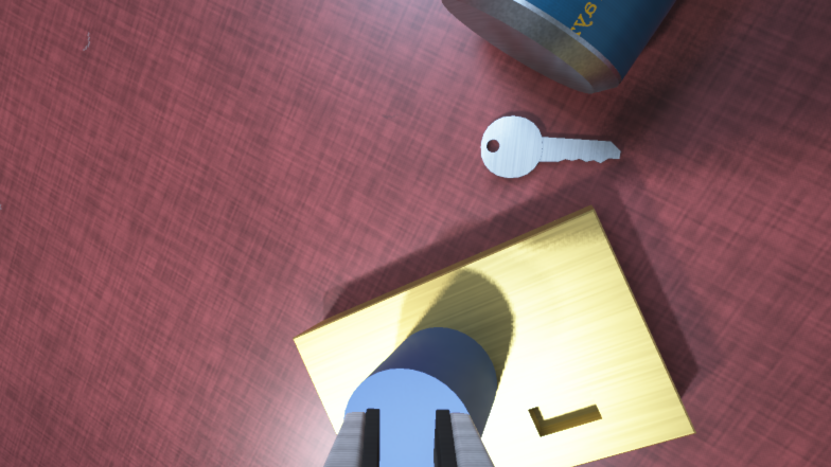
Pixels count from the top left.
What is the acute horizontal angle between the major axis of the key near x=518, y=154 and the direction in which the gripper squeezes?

about 13 deg

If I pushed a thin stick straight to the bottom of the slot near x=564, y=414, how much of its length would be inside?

about 0.6 centimetres

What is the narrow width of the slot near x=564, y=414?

about 0.9 centimetres

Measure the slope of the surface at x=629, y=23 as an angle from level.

about 53 deg

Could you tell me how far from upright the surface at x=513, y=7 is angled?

about 46 deg

